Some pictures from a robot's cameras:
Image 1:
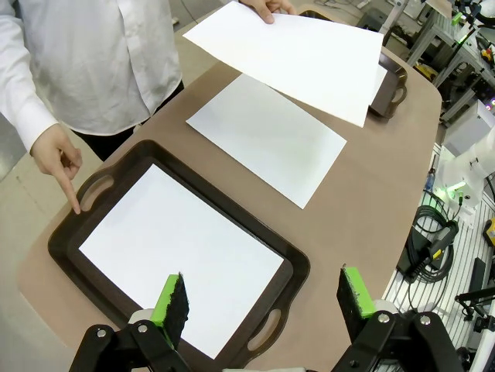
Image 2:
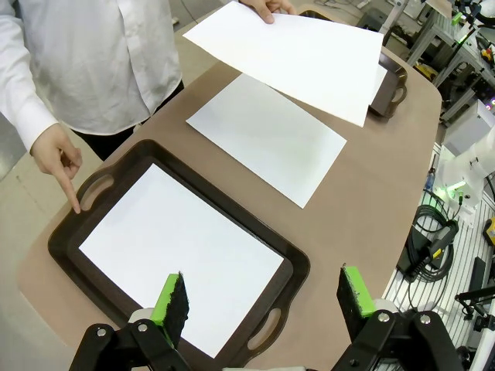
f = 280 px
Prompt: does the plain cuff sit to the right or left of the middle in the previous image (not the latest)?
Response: left

